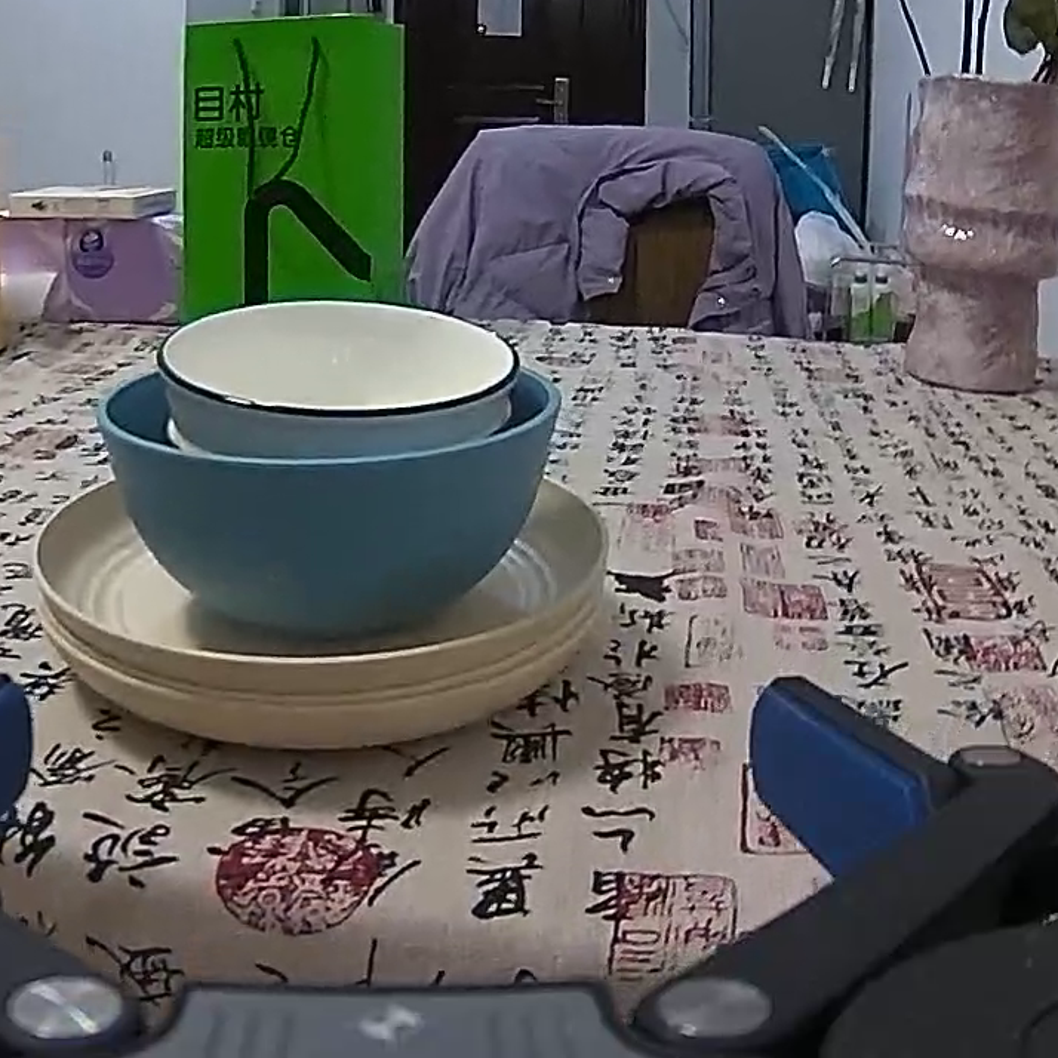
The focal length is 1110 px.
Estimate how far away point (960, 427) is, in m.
0.69
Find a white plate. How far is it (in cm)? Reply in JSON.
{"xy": [107, 589], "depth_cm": 39.5}
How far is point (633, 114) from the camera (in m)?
5.08
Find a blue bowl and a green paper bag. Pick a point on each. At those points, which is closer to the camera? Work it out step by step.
Blue bowl: pixel (329, 549), depth: about 31.0 cm
Green paper bag: pixel (297, 107), depth: about 91.0 cm
Depths: 31.0 < 91.0
Closer to the camera: blue bowl
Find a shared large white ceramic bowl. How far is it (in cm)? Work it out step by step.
Pixel: (313, 375)
Edges: (163, 379), (511, 379)
Size in the image = 511 - 163 = 348 px
Real size: about 11.5 cm
Distance from the camera = focal length * real size / size in the image = 1110 * 11.5 / 348 = 36.7 cm
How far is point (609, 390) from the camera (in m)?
0.78
